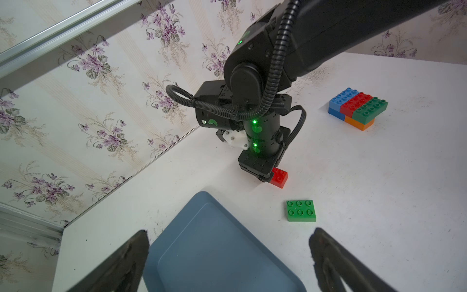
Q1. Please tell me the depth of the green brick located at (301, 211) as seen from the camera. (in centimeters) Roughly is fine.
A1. 31 cm.

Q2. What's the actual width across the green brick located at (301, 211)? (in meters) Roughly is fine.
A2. That'd be about 0.05 m.

